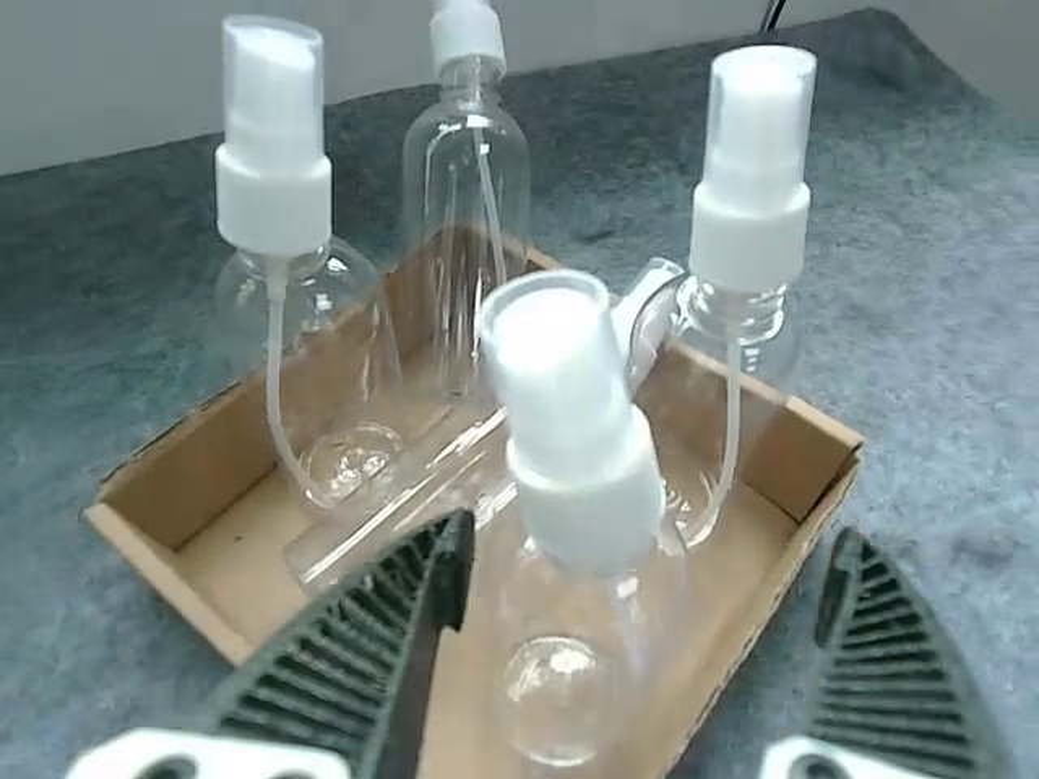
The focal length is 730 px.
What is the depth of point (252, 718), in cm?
7.9
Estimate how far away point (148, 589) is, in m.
0.222
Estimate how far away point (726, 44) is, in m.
0.428
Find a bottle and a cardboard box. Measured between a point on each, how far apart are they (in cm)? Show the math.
Bottle: pixel (301, 301), depth ≈ 17.1 cm
Cardboard box: pixel (200, 512), depth ≈ 22.5 cm
Difference across the image ≈ 7.6 cm
Depth difference = 22.5 − 17.1 = 5.4 cm
Distance = √(difference across the image² + depth difference²) = √(7.6² + 5.4²) = 9.3 cm
